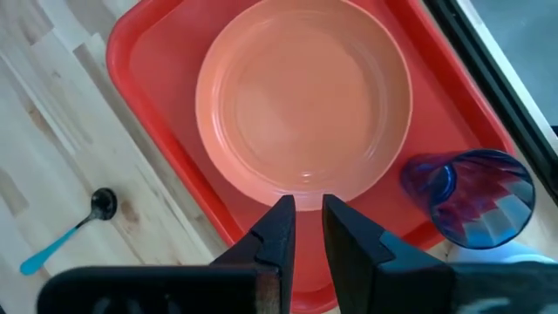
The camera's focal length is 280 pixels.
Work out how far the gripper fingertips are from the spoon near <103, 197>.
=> Roughly 14.2in.
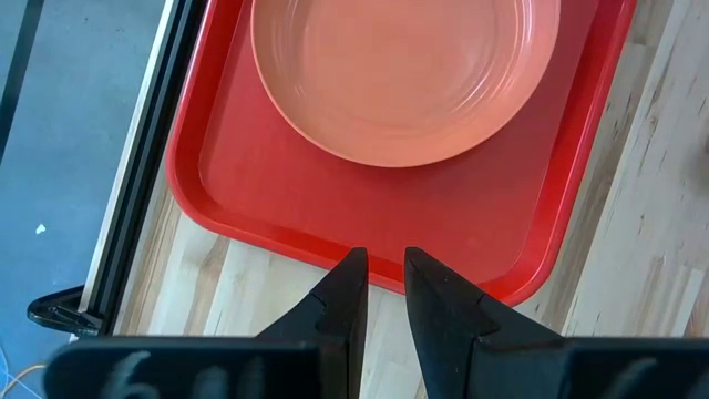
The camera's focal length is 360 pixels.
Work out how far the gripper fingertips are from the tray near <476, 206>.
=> Roughly 8.9in.
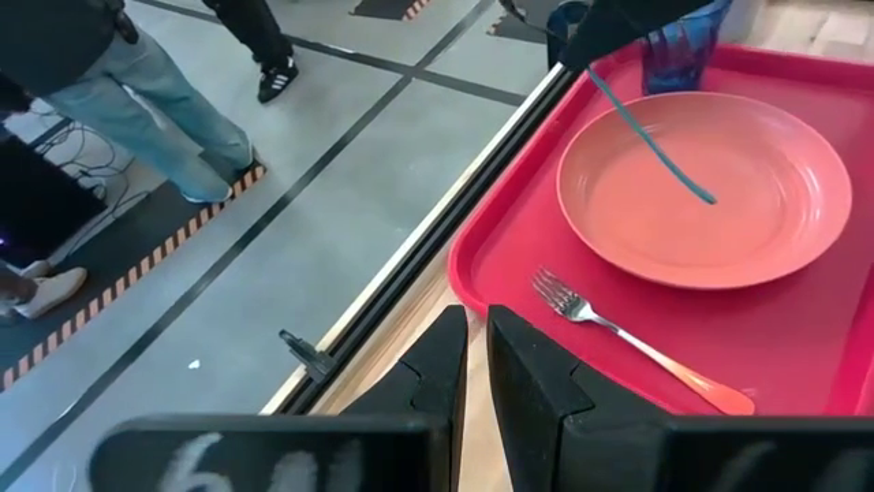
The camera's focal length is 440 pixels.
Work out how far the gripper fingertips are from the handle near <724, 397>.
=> Roughly 13.0in.
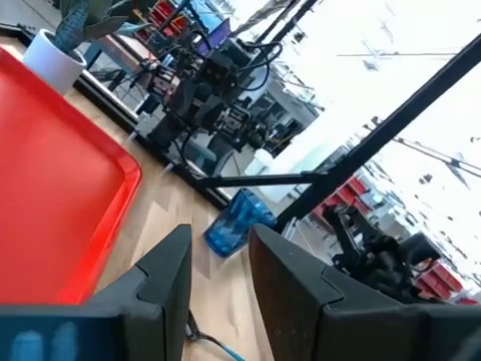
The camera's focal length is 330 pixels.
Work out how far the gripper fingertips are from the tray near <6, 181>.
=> Roughly 12.1in.
